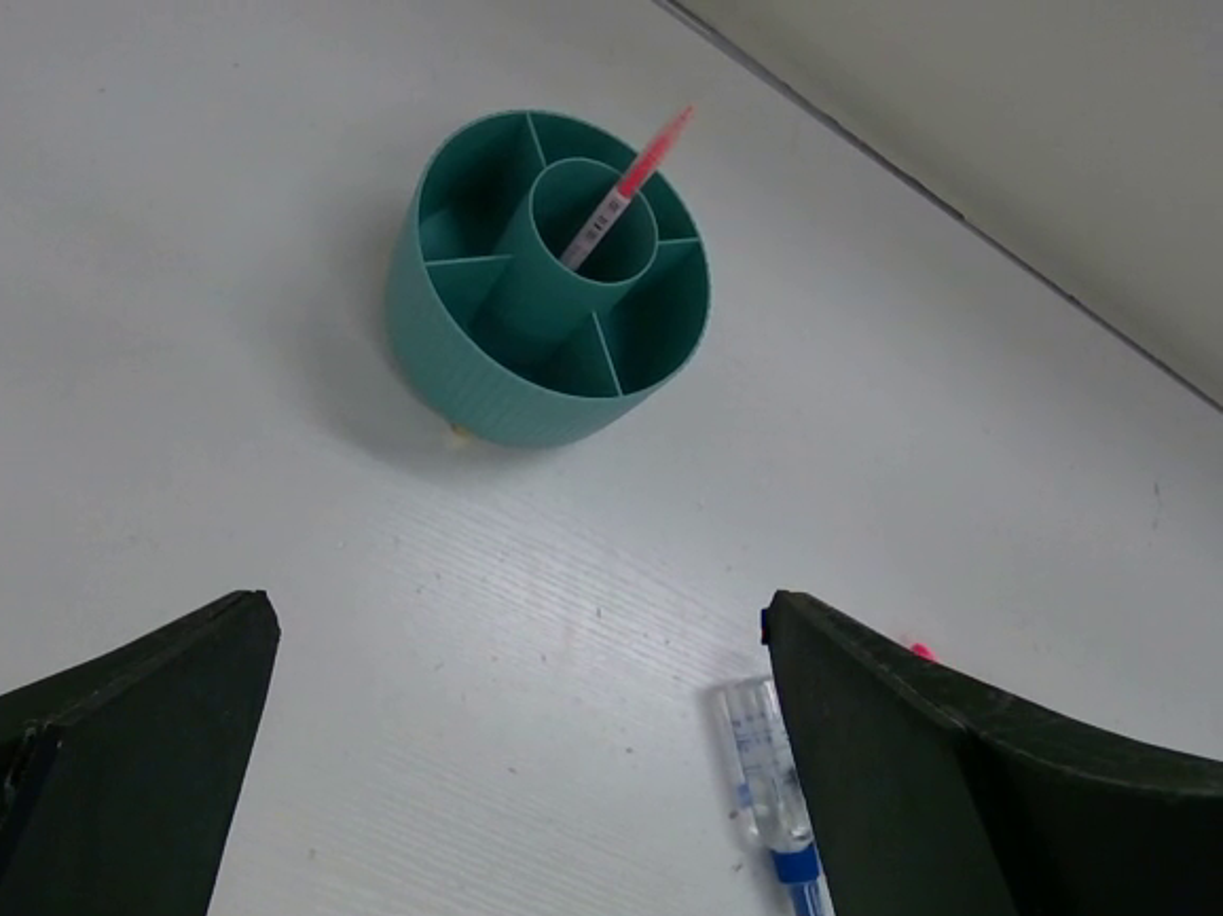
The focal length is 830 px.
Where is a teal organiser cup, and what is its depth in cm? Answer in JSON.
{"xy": [530, 350], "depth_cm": 41.2}
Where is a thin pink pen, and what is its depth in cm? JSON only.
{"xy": [618, 199], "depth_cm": 36.8}
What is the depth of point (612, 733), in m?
0.429
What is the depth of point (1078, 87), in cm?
55.7
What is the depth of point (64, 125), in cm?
39.8
